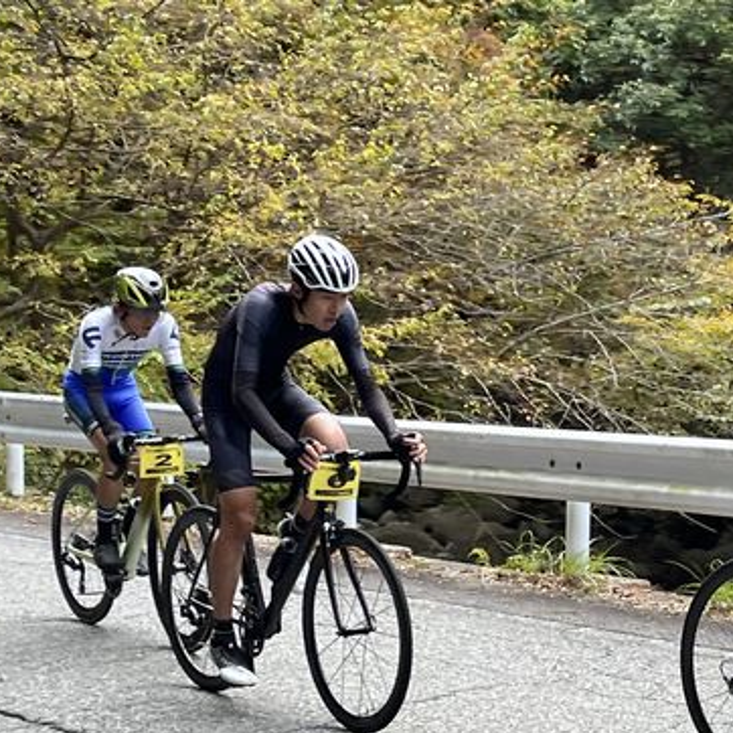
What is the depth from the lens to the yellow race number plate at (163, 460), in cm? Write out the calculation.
Opposite edges: (138, 460), (184, 460)
True size across the view ≈ 23.6 cm
Size in the image = 184 - 138 = 46 px
Focal length ≈ 1550 px
Depth = focal length * true size / size in the image = 1550 * 23.6 / 46 = 795.2 cm
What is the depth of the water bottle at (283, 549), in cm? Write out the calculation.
Opposite edges: (290, 515), (272, 583)
True size across the view ≈ 29.8 cm
Size in the image = sqrt((290 - 272)^2 + (583 - 515)^2) = 70 px
Depth = focal length * true size / size in the image = 1550 * 29.8 / 70 = 659.9 cm
